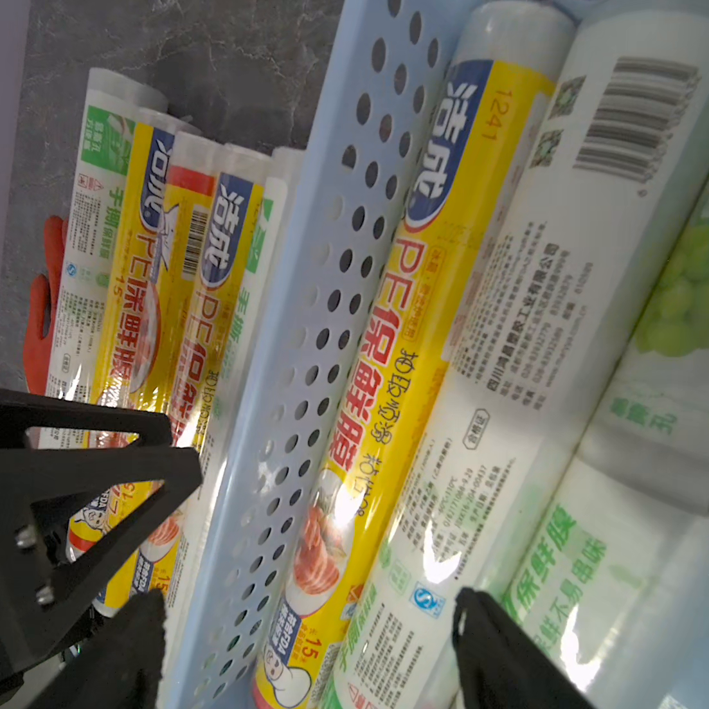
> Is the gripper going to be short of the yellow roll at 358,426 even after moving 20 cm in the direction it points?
No
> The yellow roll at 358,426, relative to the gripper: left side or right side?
Right
